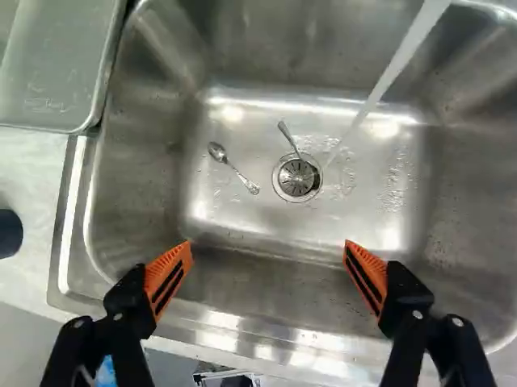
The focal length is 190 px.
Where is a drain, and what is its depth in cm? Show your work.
Position in the image: (296, 176)
Opposite edges: (272, 177), (321, 177)
Apparent span = 321 - 272 = 49 px
True span ≈ 10.8 cm
Depth = focal length * true span / apparent span = 190 * 10.8 / 49 = 41.9 cm
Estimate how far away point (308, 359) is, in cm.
21.9
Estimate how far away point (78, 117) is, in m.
0.24
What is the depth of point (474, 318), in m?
0.22
